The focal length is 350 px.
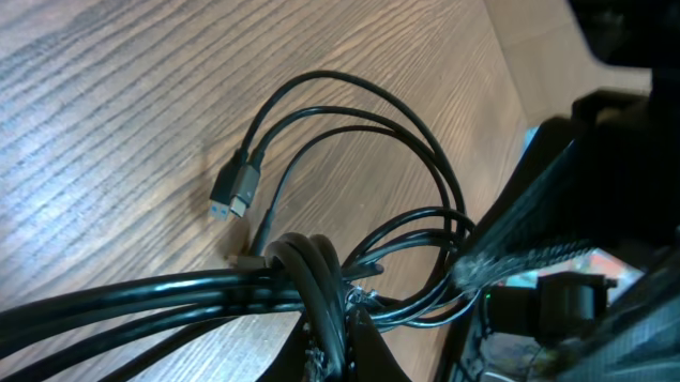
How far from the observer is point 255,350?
25.2 centimetres

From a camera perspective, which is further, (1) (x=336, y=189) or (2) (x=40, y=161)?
(1) (x=336, y=189)

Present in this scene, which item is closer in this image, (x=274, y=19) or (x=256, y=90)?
(x=256, y=90)

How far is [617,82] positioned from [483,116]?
0.32m

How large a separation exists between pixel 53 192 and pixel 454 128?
495 millimetres

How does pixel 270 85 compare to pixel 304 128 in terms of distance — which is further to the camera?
pixel 304 128

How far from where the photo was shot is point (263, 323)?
26.0 cm

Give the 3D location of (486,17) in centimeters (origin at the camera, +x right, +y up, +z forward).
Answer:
(30.4, 35.9, 71.4)

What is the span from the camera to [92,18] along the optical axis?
20.4cm

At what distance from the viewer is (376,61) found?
0.41m

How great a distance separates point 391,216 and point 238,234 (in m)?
0.19

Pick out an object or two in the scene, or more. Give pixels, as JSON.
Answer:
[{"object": "cables", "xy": [320, 271]}]

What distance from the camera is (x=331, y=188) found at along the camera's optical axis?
32.8 centimetres

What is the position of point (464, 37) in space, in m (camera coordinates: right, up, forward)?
(0.220, 0.271, 0.613)

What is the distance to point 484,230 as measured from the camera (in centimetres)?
13.3

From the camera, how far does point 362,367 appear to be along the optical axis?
59mm

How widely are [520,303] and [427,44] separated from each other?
1.229 ft

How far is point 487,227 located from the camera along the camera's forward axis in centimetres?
13.4
